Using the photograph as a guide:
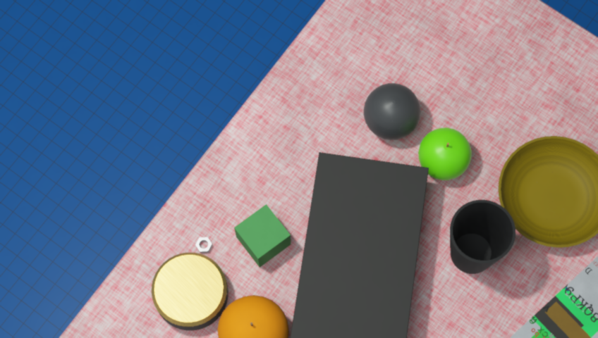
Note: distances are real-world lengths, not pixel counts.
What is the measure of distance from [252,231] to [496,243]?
276 mm

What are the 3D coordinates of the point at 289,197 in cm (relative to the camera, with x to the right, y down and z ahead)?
(-1.1, 3.3, 154.7)

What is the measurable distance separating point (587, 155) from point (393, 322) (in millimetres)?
308

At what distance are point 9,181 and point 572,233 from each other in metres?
1.162

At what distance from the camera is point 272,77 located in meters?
1.591

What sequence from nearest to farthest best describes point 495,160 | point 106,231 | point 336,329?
point 336,329 < point 495,160 < point 106,231

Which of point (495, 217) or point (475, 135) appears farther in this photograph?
point (475, 135)

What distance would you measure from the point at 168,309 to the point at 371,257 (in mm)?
234

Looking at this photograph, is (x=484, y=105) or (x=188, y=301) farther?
(x=484, y=105)

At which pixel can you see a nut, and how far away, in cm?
(206, 249), 152.1 cm

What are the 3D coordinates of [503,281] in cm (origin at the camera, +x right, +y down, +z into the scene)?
(23.4, 12.9, 151.6)

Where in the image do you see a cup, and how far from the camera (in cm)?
(480, 235), 152.7 cm

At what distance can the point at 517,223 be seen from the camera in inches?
59.71

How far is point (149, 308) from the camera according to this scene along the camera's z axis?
4.955 feet

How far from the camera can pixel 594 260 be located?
1.522 m

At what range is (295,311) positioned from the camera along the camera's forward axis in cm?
145.1

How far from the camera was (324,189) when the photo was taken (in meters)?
1.491

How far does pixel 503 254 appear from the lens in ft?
4.662

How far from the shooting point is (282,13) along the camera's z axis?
2426 millimetres
